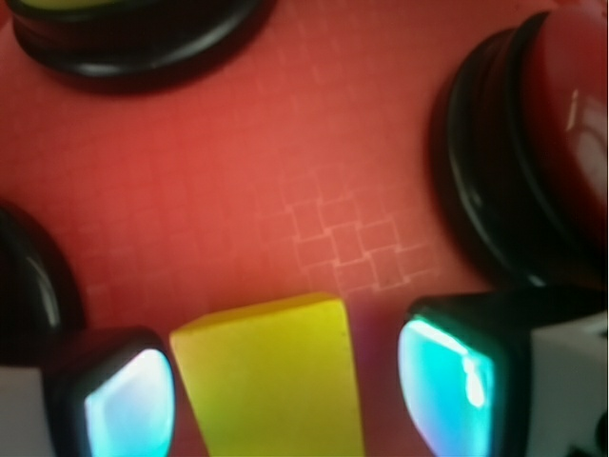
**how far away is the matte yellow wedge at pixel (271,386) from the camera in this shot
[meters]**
0.052 meters or so.

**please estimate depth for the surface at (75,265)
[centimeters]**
It's roughly 7.8 centimeters from the lens.

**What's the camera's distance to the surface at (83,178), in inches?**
Roughly 3.2 inches from the viewpoint.

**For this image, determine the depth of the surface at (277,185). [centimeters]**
Roughly 8.2 centimeters from the viewpoint.

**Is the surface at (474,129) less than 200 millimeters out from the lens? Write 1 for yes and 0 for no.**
1

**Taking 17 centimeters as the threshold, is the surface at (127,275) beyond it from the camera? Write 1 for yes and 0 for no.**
0

